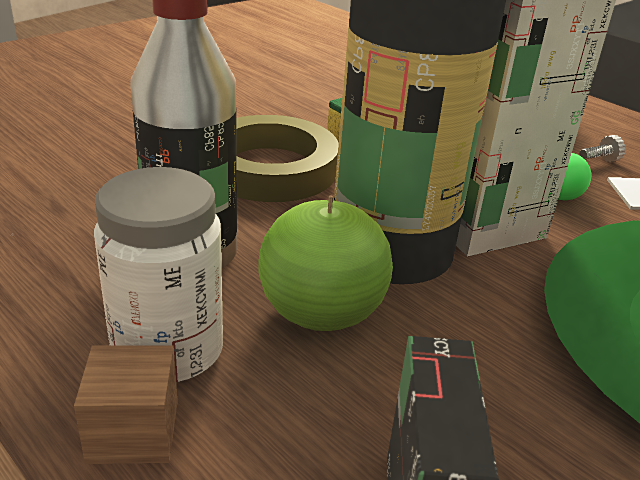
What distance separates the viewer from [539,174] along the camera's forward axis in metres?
0.476

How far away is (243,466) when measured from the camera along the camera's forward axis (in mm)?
330

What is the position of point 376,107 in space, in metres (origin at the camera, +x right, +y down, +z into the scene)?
(0.033, -0.076, 0.399)

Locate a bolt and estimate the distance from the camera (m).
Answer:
[606, 150], 0.621 m

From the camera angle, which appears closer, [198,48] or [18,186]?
[198,48]

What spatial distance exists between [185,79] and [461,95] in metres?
0.155

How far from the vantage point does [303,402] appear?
36.6 cm

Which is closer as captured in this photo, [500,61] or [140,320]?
[140,320]

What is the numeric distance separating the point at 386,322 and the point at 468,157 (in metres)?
0.113

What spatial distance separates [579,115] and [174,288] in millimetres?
295

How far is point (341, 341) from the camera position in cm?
40.8

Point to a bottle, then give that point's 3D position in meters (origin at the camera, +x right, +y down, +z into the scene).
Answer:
(188,107), at (-0.074, -0.074, 0.389)

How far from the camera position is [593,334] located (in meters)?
0.410

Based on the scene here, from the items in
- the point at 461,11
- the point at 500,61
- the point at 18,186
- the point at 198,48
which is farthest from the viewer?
the point at 18,186

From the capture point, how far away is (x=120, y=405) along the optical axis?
306 mm

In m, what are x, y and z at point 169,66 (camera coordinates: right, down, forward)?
(-0.083, -0.096, 0.383)

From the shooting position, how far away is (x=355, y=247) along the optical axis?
376 mm

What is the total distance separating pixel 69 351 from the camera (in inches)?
15.25

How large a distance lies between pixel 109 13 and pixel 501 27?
153.64 inches
